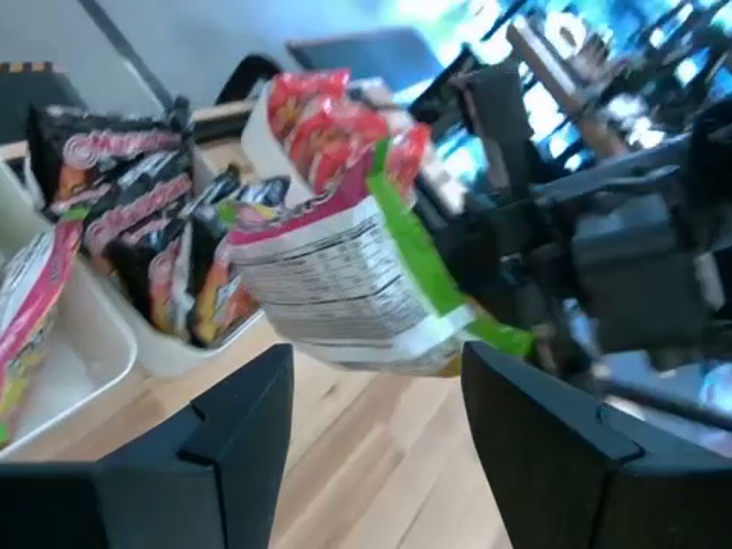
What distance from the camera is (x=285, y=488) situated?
417 mm

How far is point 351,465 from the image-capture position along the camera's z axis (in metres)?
0.472

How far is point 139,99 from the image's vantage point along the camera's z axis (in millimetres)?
1611

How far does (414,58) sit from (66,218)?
325.5cm

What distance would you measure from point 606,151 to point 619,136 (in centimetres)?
7.1

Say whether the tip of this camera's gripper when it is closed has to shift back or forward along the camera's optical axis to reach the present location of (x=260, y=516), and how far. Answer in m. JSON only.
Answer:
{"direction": "back", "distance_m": 0.034}

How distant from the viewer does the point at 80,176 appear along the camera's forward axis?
35.0cm

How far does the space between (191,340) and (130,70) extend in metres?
1.635

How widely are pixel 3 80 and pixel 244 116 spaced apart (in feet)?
3.842

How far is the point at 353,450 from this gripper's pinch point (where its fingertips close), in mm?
403

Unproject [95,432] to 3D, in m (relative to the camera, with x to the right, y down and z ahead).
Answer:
(-0.198, 0.115, 0.344)

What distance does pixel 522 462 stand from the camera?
0.265ft

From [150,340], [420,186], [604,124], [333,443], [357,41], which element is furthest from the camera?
[357,41]

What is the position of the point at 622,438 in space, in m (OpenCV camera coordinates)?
(0.033, 0.021, 0.066)

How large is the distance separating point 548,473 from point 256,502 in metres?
0.044

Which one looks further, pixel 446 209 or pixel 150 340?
pixel 446 209

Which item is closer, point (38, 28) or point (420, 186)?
point (420, 186)

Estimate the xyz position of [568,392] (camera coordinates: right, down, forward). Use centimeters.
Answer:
(3.2, 1.9, 8.1)

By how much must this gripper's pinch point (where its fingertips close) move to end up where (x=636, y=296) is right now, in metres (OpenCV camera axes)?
(0.105, -0.011, 0.093)

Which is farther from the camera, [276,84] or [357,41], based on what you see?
[357,41]

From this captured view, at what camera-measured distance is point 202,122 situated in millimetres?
539

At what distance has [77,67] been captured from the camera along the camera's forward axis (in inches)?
59.09

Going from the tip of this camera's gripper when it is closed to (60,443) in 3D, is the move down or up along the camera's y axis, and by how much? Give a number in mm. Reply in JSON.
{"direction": "down", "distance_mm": 98}

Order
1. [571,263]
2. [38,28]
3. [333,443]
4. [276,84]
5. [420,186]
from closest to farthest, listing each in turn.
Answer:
[571,263]
[333,443]
[276,84]
[420,186]
[38,28]

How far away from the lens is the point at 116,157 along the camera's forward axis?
1.196ft

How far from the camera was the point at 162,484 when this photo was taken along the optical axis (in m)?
0.043

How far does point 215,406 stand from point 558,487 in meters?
0.050
